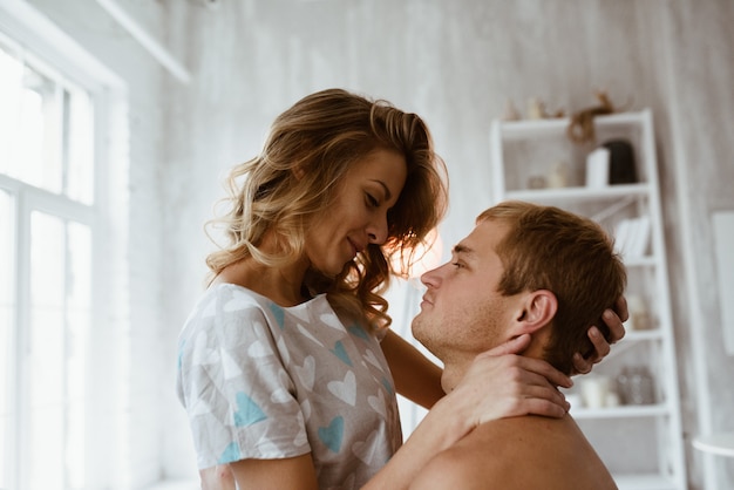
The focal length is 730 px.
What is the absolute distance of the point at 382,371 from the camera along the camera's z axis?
1567 mm

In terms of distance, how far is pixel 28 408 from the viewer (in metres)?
3.21

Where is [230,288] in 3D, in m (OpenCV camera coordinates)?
(-0.25, 0.08, 1.36)

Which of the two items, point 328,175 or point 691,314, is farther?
point 691,314

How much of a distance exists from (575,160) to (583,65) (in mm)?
618

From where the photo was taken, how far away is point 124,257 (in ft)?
13.5

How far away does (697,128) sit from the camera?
413 centimetres

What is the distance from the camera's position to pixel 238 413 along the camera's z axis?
123 cm

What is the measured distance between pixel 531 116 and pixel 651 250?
104 centimetres

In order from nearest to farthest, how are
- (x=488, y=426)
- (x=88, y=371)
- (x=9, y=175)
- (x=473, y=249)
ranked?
(x=488, y=426), (x=473, y=249), (x=9, y=175), (x=88, y=371)

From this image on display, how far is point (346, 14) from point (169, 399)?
8.88 feet

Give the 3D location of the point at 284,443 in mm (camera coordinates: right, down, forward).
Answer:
(-138, 332, 1225)

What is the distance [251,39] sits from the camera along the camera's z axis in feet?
15.8

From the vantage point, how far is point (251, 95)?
4.78 metres

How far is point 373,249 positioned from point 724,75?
318 cm

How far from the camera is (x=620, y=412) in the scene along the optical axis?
393 centimetres

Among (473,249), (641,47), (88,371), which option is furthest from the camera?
(641,47)

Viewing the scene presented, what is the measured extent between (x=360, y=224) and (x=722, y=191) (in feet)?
10.5

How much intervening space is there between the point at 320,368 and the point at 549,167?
342cm

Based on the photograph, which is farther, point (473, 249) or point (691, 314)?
point (691, 314)

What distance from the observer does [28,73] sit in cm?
346

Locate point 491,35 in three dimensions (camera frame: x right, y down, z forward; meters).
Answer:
(0.79, -1.33, 4.67)

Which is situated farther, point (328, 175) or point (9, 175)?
point (9, 175)
